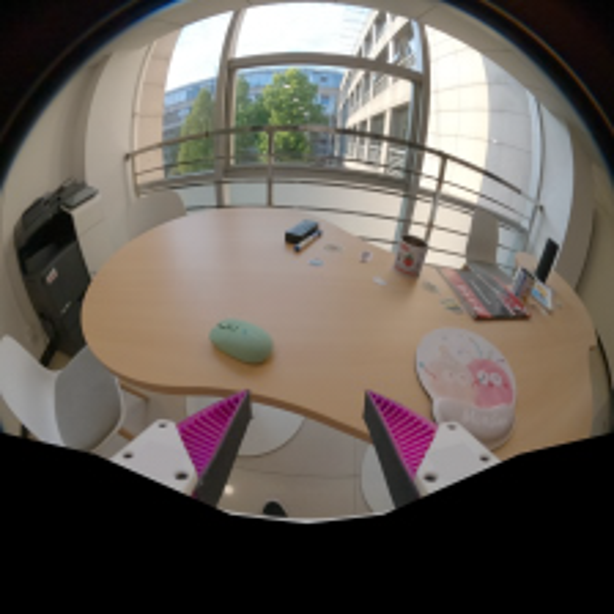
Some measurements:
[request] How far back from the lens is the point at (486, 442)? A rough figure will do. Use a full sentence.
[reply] The point at (486, 442) appears at a camera distance of 22 centimetres.
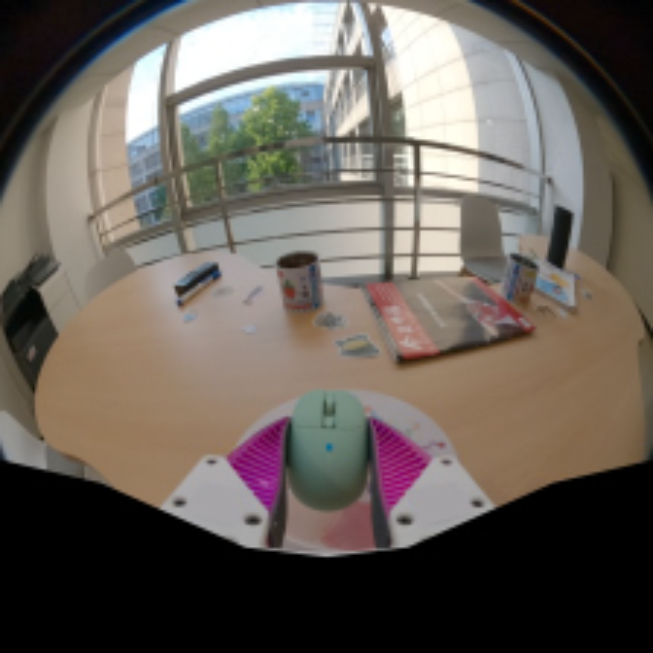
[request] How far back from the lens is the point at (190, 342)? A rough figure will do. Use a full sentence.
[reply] The point at (190, 342) appears at a camera distance of 39 centimetres.
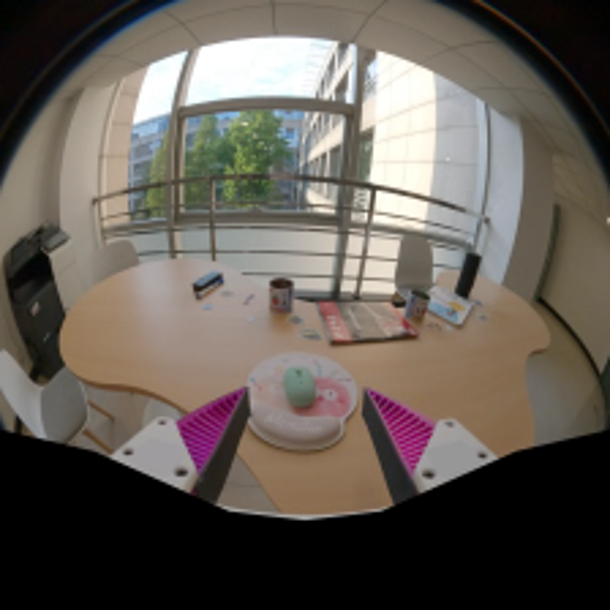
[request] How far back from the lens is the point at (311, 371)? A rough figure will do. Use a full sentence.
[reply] The point at (311, 371) appears at a camera distance of 51 centimetres.
